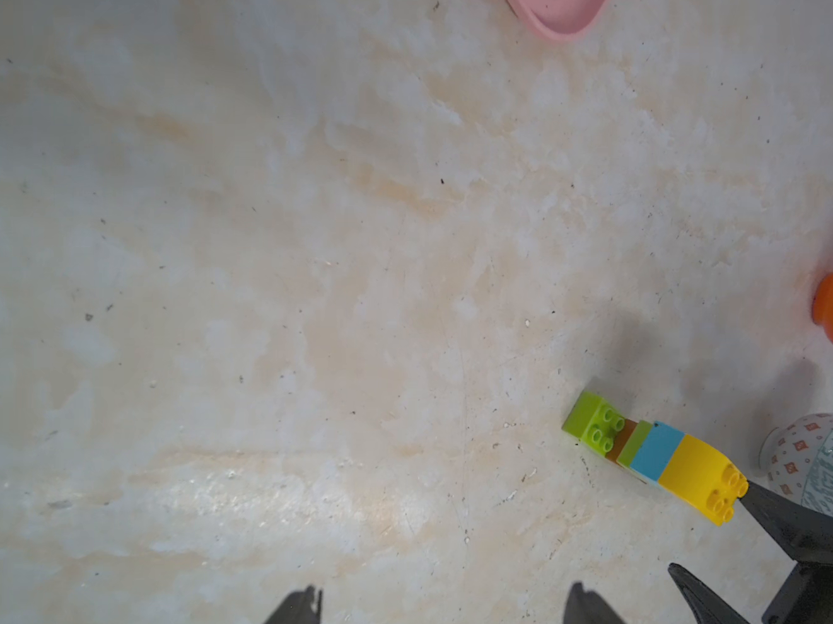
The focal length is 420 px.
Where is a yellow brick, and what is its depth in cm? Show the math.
Location: (700, 478)
Edge pixels: (689, 503), (723, 455)
Span in the image = sqrt((723 - 689)**2 + (503 - 455)**2) = 59 px
Physical span ~ 3.1 cm
Depth = focal length * physical span / span in the image = 420 * 3.1 / 59 = 22.1 cm
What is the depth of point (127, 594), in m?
0.20
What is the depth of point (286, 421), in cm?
21.1
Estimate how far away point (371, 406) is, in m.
0.23
